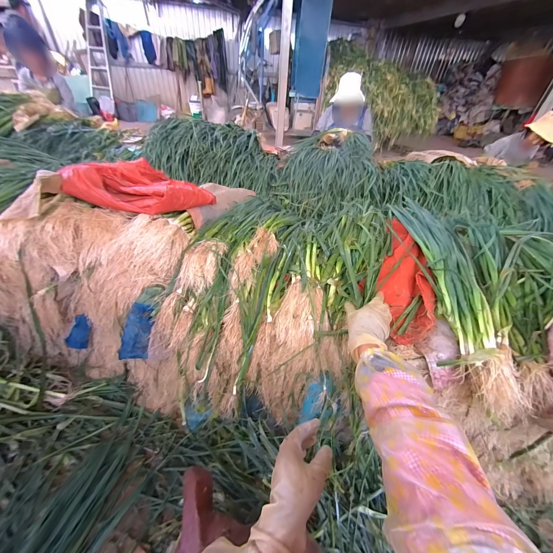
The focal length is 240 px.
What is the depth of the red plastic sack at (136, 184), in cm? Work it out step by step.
Edges: (60, 175), (214, 195)
Actual size ~ 51.4 cm
Apparent size = sqrt((214 - 60)**2 + (195 - 175)**2) = 155 px
Distance from the camera = focal length * actual size / apparent size = 240 * 51.4 / 155 = 79.6 cm
